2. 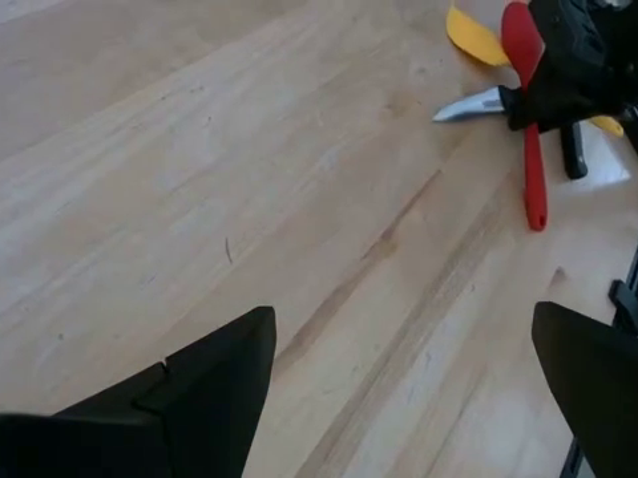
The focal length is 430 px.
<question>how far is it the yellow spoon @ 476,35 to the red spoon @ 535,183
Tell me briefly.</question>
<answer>It comes to 13.4 centimetres.</answer>
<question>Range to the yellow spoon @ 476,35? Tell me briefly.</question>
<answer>35.0 centimetres or so.</answer>
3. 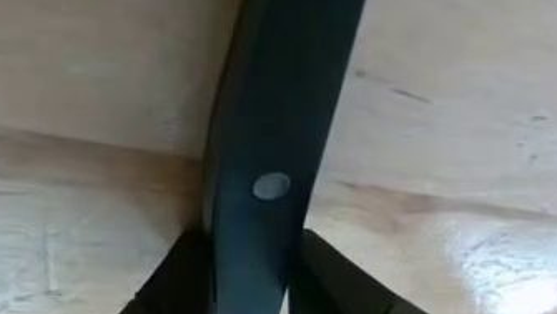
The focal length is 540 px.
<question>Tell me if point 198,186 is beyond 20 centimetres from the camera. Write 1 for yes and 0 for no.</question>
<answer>0</answer>
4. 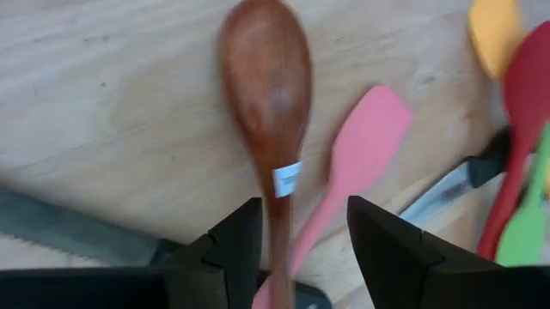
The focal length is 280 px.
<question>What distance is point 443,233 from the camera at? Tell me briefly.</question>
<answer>The camera is 20.3 centimetres from point 443,233.</answer>
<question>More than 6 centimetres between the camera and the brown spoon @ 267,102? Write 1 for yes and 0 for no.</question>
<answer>1</answer>
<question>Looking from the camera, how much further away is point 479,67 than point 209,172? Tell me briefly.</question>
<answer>Roughly 5.7 centimetres farther from the camera.</answer>
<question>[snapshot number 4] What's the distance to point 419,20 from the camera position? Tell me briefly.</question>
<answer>About 15.9 centimetres from the camera.</answer>
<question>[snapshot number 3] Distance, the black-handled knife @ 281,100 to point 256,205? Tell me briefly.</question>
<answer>roughly 1.9 centimetres</answer>
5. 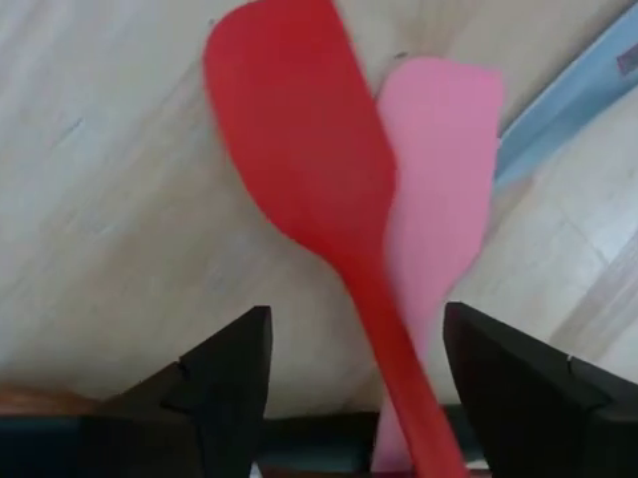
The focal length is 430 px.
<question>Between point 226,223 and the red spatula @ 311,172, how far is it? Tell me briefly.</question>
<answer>I'd say 2.6 centimetres.</answer>
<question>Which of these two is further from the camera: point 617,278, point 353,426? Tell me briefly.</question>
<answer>Point 617,278 is further.</answer>
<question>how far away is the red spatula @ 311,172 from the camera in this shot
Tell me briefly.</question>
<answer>10.7 centimetres, roughly.</answer>
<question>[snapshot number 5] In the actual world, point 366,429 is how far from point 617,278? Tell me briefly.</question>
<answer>~10.3 centimetres</answer>
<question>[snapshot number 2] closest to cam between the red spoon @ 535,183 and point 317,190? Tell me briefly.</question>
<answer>Point 317,190 is nearer the lens.</answer>
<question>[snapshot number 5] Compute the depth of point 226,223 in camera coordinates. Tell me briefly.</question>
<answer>The camera is 11.3 centimetres from point 226,223.</answer>
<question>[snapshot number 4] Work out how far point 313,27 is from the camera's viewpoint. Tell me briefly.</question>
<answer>Somewhere near 13.5 centimetres.</answer>
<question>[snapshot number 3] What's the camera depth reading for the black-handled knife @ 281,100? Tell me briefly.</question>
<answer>Depth: 8.1 centimetres.</answer>
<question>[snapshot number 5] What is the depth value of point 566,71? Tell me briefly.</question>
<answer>The depth is 12.8 centimetres.</answer>
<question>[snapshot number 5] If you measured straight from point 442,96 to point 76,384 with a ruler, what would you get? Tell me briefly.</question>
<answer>Straight line: 12.3 centimetres.</answer>
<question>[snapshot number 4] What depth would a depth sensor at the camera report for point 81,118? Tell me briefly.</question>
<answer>Point 81,118 sits about 10.5 centimetres away.</answer>
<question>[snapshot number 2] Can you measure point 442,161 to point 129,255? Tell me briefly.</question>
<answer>About 21.5 centimetres, straight-line.</answer>
